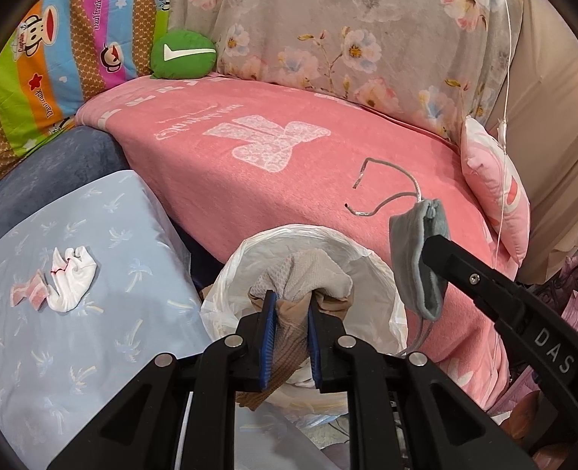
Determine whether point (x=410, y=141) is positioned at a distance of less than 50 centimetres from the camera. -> no
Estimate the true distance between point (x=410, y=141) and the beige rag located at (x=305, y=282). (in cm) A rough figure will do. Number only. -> 70
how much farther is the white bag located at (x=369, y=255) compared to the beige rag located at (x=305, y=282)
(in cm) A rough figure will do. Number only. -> 20
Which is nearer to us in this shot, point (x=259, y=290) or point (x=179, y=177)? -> point (x=259, y=290)
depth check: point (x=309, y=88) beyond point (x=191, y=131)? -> yes
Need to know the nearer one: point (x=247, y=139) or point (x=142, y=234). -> point (x=142, y=234)
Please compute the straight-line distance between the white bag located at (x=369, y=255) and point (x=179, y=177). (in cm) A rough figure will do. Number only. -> 39
